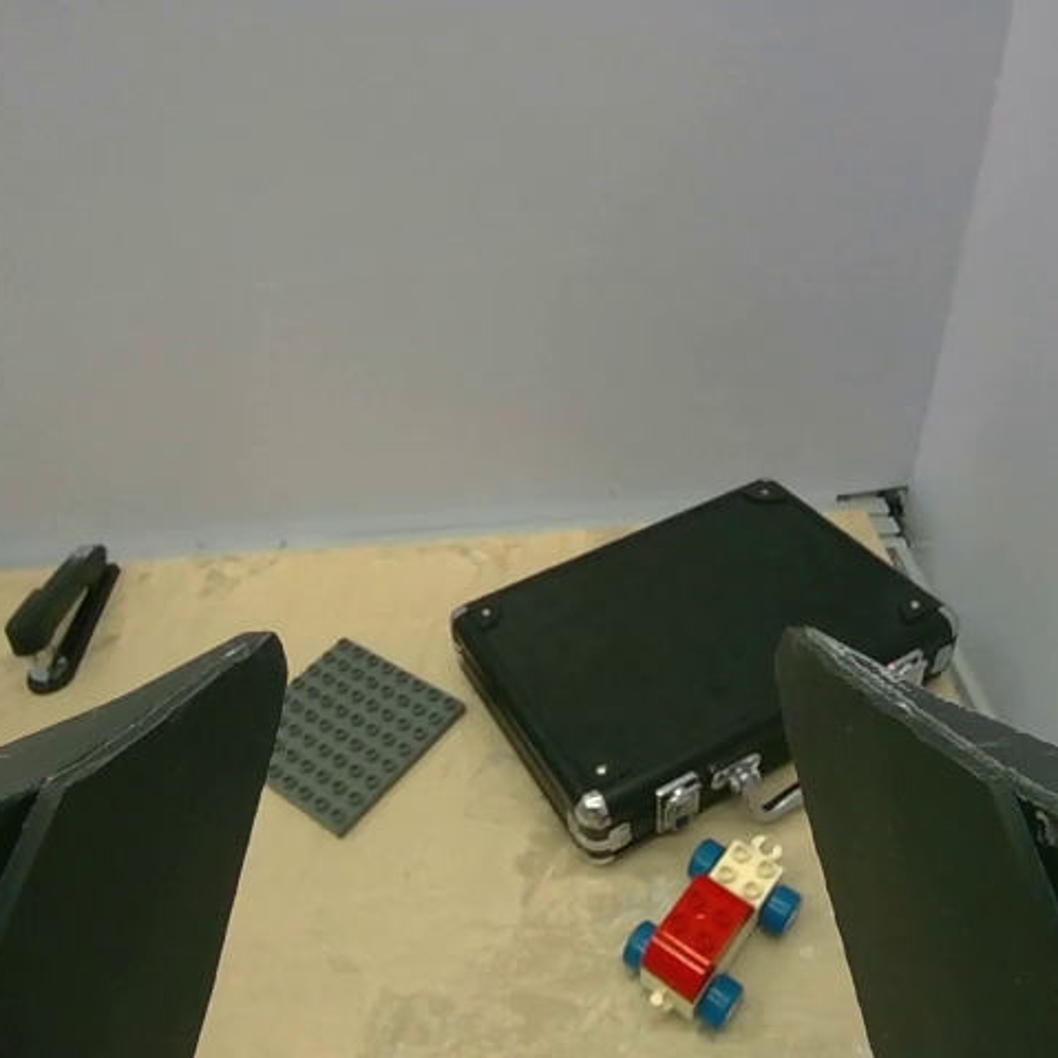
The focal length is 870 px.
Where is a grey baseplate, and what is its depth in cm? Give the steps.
Position in the image: (363, 718)
Endpoints: (285, 796), (403, 670)
Size in the image = √((403 - 285)² + (796 - 670)²) = 173 px
True size ≈ 12.3 cm
Distance from the camera = focal length · true size / size in the image = 870 · 12.3 / 173 = 61.9 cm
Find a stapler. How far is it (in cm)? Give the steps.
Position in the image: (82, 584)
Endpoints: (26, 676), (92, 545)
Size in the image = √((92 - 26)² + (676 - 545)²) = 147 px
True size ≈ 12.5 cm
Distance from the camera = focal length · true size / size in the image = 870 · 12.5 / 147 = 74.0 cm
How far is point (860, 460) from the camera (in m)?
0.785
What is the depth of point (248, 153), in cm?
60.9
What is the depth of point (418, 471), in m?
0.784
